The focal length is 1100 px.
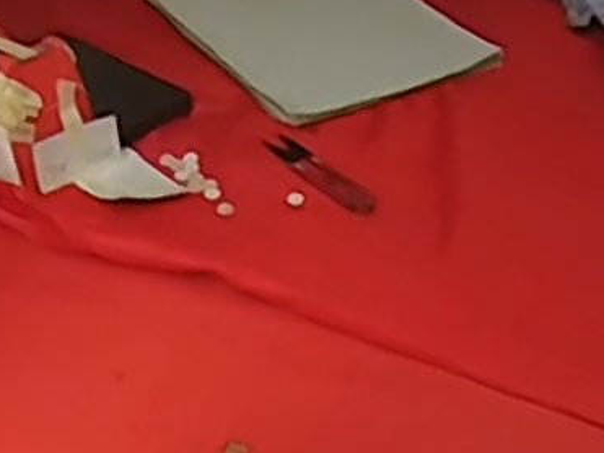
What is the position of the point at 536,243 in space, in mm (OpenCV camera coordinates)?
(149, 11, 690)

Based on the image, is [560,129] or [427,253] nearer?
[427,253]

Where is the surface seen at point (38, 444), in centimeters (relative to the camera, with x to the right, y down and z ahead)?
(-14.0, 11.6, 59.0)

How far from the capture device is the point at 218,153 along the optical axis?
0.786 meters

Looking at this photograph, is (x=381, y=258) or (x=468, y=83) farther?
(x=468, y=83)

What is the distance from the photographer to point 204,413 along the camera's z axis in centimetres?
60.0

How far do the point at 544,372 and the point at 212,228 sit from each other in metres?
0.237

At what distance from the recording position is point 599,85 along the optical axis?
80.8 cm

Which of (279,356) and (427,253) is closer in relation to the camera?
(279,356)

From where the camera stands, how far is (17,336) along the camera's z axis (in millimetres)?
647

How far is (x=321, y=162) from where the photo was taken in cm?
78.0

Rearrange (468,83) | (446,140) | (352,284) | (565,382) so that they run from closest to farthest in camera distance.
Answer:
(565,382)
(352,284)
(446,140)
(468,83)

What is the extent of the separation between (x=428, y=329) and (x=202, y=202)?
0.650 ft

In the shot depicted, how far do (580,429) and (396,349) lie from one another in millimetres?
112

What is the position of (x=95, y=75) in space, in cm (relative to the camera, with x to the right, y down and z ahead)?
(-16.4, -12.0, 88.7)

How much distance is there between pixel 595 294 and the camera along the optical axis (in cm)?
64.4

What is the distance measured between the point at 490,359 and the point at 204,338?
0.540ft

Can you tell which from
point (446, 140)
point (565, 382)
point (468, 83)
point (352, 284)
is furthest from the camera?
point (468, 83)

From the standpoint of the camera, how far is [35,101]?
73.8 cm

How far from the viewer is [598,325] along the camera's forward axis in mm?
630

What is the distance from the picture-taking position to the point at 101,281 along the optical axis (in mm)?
672

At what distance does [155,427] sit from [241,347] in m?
0.070

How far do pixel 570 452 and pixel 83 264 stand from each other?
31.2cm
